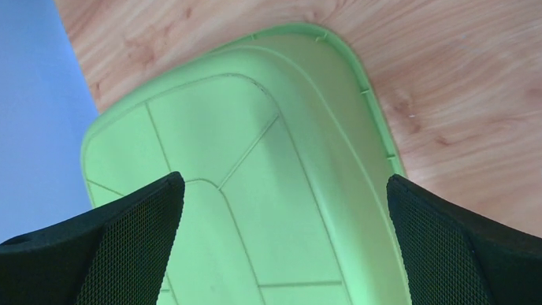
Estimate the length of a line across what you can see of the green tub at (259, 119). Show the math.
Real span ≈ 26.4 cm
Edges: (90, 195), (401, 168)
Apparent span = √((401 - 90)² + (195 - 168)²) = 312 px
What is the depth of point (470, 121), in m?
0.222
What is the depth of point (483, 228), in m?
0.087
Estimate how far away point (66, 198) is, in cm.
39.8
